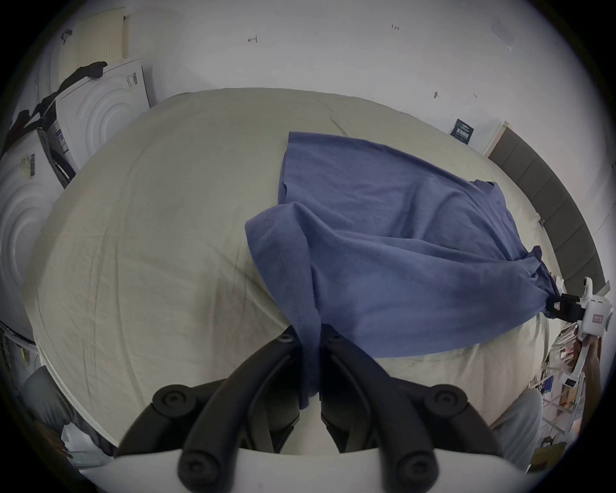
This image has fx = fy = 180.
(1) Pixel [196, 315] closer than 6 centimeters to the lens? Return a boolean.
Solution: False
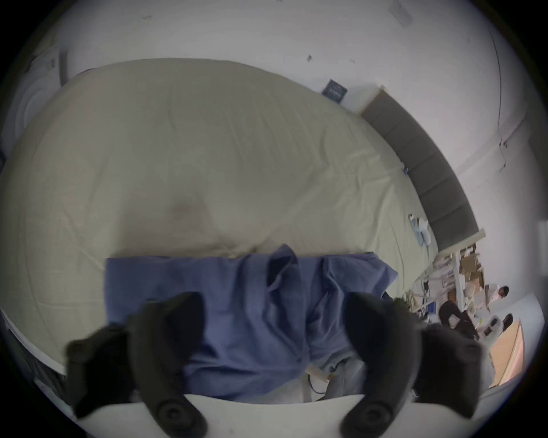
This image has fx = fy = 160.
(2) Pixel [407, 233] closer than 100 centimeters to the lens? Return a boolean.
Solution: True
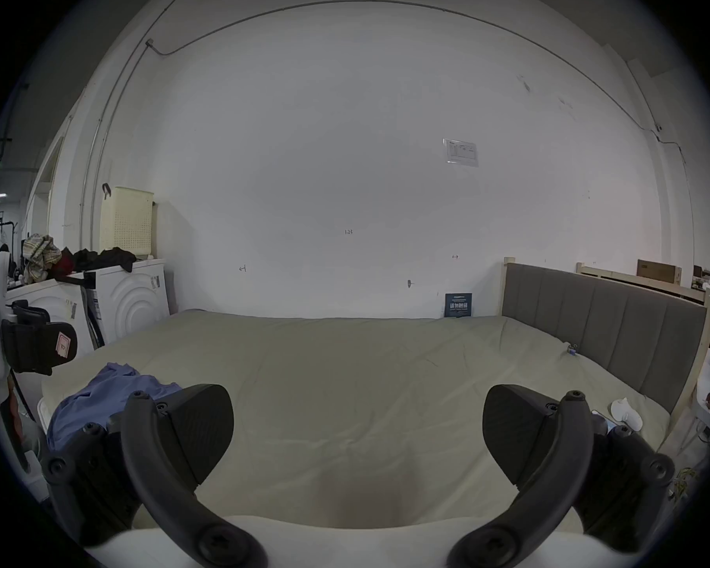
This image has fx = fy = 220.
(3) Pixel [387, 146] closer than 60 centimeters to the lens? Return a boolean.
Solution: False
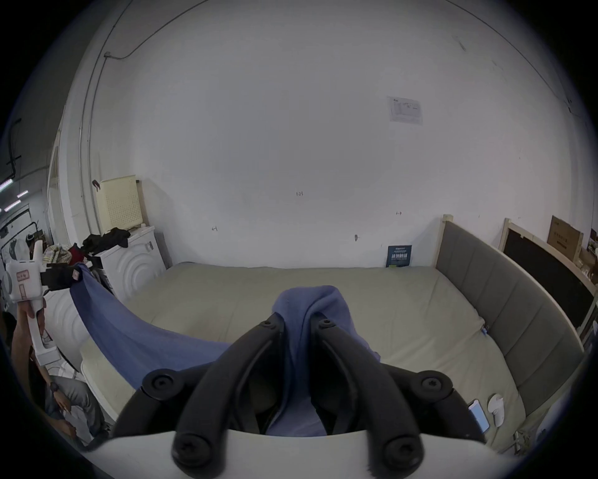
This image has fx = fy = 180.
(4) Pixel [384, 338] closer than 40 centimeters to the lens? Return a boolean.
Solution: False
